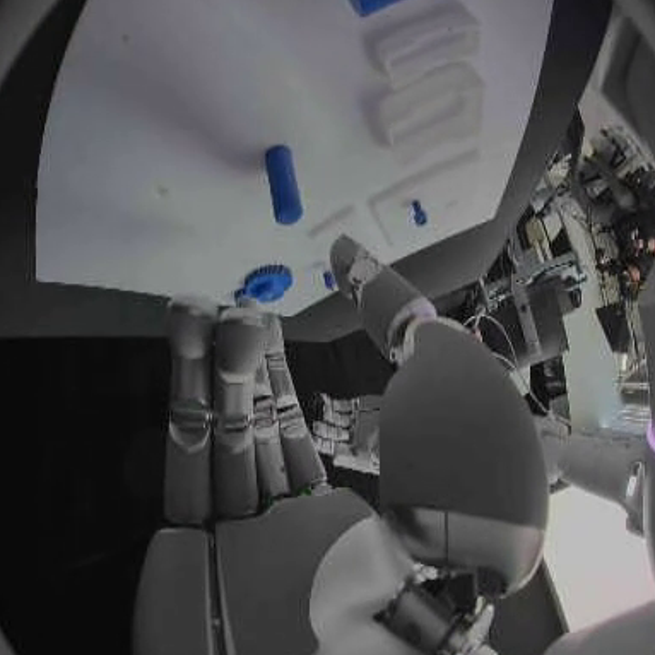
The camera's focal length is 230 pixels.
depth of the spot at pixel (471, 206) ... 9.6 inches
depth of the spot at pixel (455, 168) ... 7.0 inches
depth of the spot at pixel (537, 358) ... 35.1 inches
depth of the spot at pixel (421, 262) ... 15.6 inches
